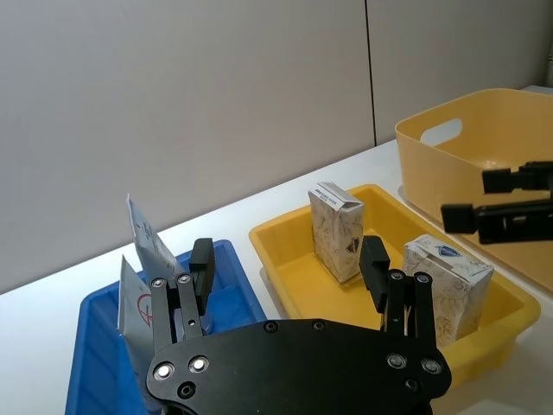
**What's the camera depth reading for pixel x=72, y=399?
(A) 11.9 inches
(B) 6.1 inches**
A

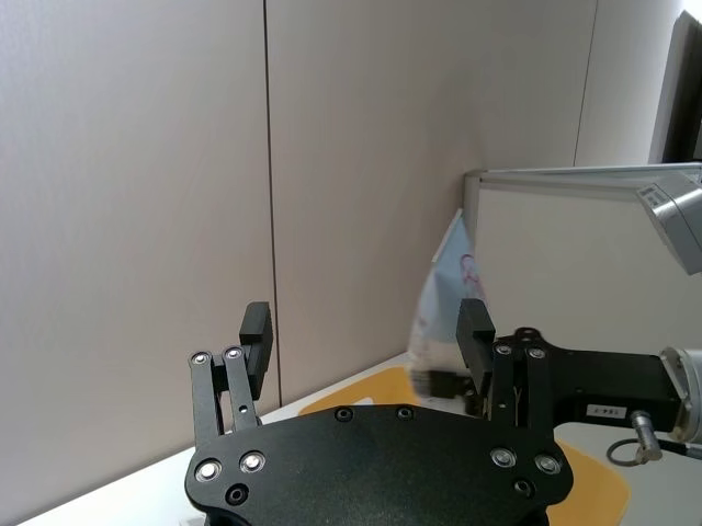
**What's the camera depth reading for pixel x=183, y=281?
(A) 31.8 inches
(B) 21.3 inches
(C) 47.3 inches
(D) 14.3 inches**
B

